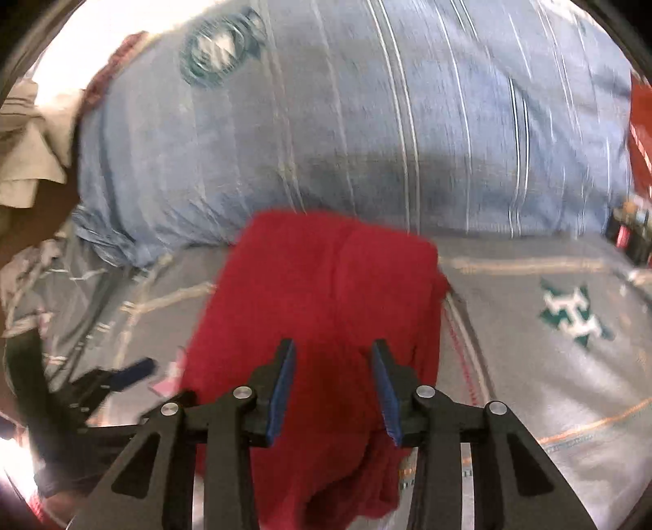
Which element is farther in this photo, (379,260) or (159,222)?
(159,222)

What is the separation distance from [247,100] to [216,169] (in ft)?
0.365

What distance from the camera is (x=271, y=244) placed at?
222mm

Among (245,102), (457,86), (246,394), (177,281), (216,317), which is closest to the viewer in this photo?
(246,394)

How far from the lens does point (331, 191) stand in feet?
1.023

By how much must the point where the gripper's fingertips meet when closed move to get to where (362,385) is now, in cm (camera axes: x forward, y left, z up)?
(0.6, -1.7, -2.5)

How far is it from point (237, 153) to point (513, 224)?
1.302 feet

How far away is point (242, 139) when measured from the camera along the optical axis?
294 mm

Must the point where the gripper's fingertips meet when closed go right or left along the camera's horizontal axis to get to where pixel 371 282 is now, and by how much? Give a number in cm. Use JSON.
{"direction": "right", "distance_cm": 2.7}

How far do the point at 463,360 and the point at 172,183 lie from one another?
1.515 ft

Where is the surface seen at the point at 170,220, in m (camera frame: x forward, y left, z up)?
(0.366, 0.278, 0.101)

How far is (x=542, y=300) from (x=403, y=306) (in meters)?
0.168

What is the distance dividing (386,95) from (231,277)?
0.269m

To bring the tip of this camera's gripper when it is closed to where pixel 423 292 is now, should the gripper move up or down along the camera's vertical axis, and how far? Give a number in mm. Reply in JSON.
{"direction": "up", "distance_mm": 27}

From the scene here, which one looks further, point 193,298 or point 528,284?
point 193,298

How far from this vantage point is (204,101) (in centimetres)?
27.2

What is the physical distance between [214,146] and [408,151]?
0.270 meters

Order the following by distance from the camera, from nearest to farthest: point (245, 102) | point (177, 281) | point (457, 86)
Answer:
point (457, 86)
point (245, 102)
point (177, 281)

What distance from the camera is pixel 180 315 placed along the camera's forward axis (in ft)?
0.947

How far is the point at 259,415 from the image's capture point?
0.228 ft

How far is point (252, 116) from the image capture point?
278 mm

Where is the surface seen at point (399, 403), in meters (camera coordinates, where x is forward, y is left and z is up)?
(0.074, -0.023, -0.041)

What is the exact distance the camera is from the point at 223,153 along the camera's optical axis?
306mm

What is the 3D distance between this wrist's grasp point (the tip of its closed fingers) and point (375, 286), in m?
0.060

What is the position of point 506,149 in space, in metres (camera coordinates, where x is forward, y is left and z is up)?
(0.223, -0.217, 0.160)

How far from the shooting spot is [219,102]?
0.890 ft

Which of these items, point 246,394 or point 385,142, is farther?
point 385,142
